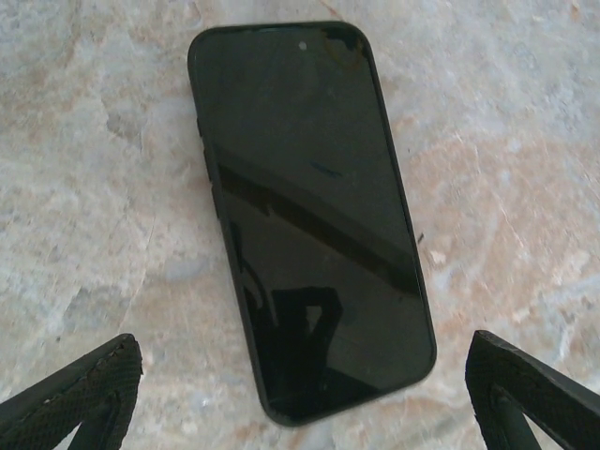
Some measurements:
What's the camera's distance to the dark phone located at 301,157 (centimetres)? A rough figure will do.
14cm

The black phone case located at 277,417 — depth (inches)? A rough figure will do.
5in

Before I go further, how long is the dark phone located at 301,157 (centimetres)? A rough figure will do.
15cm

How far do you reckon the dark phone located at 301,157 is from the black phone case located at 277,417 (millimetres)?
97mm

